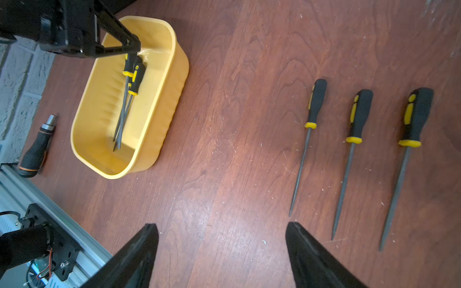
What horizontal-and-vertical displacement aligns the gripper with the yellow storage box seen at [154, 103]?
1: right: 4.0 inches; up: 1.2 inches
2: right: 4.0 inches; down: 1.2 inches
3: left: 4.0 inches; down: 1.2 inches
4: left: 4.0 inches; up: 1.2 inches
4

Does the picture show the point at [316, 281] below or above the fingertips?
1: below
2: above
1

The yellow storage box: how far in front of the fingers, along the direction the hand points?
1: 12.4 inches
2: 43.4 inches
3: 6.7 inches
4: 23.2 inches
3

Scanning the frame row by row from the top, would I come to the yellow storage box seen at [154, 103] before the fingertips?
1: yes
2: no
1

